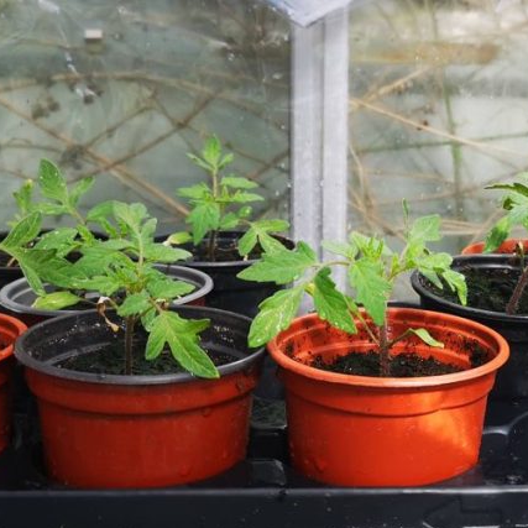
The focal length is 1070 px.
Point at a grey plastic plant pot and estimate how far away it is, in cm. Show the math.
Position in the image: (35, 315)
Edges: (1, 306), (209, 283)
Size in the image = sqrt((209 - 1)^2 + (306 - 283)^2) = 209 px
Physical size: about 12.6 cm
Distance = focal length * physical size / size in the image = 1070 * 12.6 / 209 = 64.5 cm
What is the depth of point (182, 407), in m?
0.51
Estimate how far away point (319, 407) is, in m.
0.52
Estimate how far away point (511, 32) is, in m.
0.82
